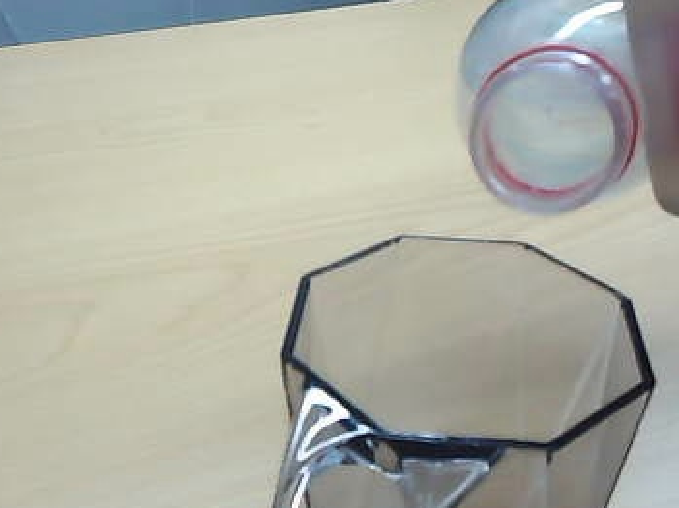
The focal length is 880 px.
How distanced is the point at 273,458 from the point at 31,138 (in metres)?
0.32

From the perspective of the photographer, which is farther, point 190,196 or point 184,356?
point 190,196

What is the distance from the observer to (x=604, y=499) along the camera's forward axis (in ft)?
0.62

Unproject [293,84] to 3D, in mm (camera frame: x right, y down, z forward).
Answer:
(-32, -117, 610)

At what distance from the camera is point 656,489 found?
0.950 ft

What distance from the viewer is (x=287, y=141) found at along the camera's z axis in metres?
0.53

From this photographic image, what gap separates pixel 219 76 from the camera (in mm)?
621

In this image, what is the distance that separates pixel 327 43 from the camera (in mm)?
685

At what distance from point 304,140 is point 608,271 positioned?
0.20 meters

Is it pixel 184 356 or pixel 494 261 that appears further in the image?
pixel 184 356

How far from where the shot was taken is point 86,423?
12.43 inches

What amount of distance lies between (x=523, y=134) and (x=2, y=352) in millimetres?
248

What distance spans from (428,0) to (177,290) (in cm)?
48.1

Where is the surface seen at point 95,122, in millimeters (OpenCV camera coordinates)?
(-153, -82, 553)

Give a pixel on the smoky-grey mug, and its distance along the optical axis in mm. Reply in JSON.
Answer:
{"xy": [467, 466], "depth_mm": 158}

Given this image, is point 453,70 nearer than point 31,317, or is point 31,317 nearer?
point 31,317

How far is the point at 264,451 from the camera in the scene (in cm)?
30.5

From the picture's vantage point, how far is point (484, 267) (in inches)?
8.81
